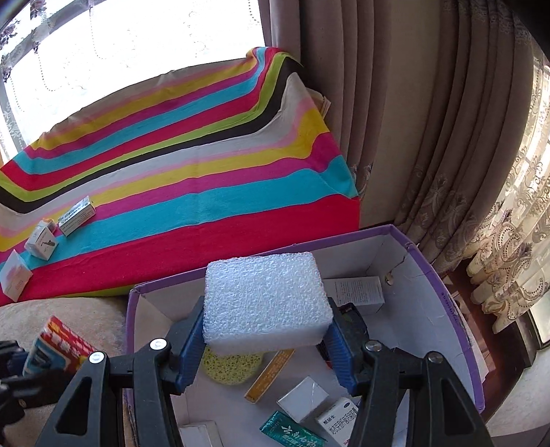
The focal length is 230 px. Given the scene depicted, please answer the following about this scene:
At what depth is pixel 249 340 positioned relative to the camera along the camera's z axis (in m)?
0.086

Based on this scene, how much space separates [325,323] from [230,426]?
8.57 inches

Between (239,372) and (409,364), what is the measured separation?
0.211 meters

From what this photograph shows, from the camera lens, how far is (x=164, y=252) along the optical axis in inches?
8.87

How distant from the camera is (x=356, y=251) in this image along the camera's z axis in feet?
0.809

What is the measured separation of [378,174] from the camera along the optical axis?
0.733 meters

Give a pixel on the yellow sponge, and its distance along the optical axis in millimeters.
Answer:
[232, 365], 220 millimeters

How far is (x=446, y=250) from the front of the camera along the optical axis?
2.274 ft

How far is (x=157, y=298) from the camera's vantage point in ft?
0.679

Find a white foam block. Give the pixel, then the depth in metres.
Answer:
(265, 300), 0.097 metres

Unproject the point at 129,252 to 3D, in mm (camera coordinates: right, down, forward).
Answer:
(-172, 32, 225)

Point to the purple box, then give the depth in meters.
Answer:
(444,294), 0.170 meters

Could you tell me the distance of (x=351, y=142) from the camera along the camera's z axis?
0.550 metres

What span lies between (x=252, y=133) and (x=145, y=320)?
1.223 feet

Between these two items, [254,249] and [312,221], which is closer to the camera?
[254,249]

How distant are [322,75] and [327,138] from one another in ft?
0.615

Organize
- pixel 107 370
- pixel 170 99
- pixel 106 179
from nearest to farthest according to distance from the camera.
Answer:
1. pixel 107 370
2. pixel 106 179
3. pixel 170 99

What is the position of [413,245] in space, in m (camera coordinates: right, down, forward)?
(0.150, 0.020, 0.211)

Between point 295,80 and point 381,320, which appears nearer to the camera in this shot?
point 381,320

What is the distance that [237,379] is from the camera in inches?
8.10

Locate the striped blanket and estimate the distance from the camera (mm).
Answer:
[196,194], 295 mm

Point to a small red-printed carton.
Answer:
(59,345)
